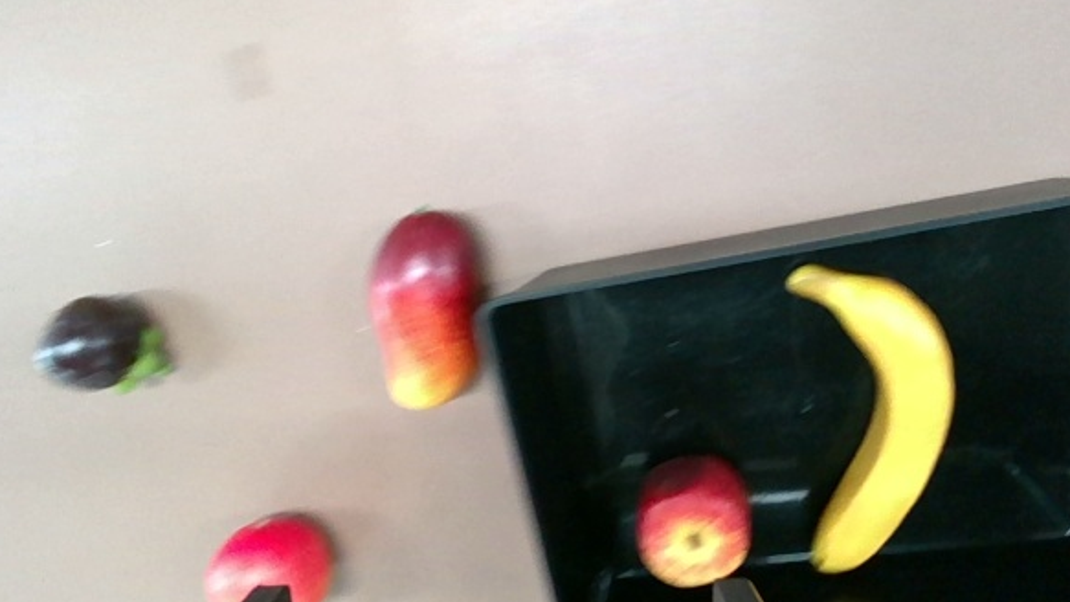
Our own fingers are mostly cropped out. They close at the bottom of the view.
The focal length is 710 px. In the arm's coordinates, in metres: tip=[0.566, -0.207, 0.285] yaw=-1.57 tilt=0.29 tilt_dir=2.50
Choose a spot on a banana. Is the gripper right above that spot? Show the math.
Banana: at (883, 316)
Going straight down, the gripper lands at: (615, 285)
Error right in the image ~ 0.146 m
Error up in the image ~ -0.004 m
Image right, in the arm's axes = (cos(yaw), sin(yaw)) = (cos(-1.57), sin(-1.57)) = (0.001, -1.000)
Image up, in the arm's axes = (-sin(yaw), cos(yaw)) = (1.000, 0.001)
Move = error right * image right + error up * image up = 0.146 * (0.001, -1.000) + (-0.004) * (1.000, 0.001) = (-0.004, -0.146) m
Target = tip + move = (0.566, -0.207) + (-0.004, -0.146) = (0.562, -0.353) m
Length of the move = sqrt((-0.004)**2 + (-0.146)**2) = 0.146 m
Lined up (within 0.02 m)? 0.146 >= 0.02, so no
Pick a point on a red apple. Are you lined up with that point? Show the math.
Red apple: at (283, 549)
Going straight down, the gripper lands at: (615, 285)
Error right in the image ~ -0.217 m
Error up in the image ~ -0.175 m
Image right, in the arm's axes = (cos(yaw), sin(yaw)) = (cos(-1.57), sin(-1.57)) = (0.001, -1.000)
Image up, in the arm's axes = (-sin(yaw), cos(yaw)) = (1.000, 0.001)
Move = error right * image right + error up * image up = -0.217 * (0.001, -1.000) + (-0.175) * (1.000, 0.001) = (-0.175, 0.217) m
Target = tip + move = (0.566, -0.207) + (-0.175, 0.217) = (0.391, 0.010) m
Length of the move = sqrt((-0.175)**2 + 0.217**2) = 0.279 m
Lined up (within 0.02 m)? 0.279 >= 0.02, so no
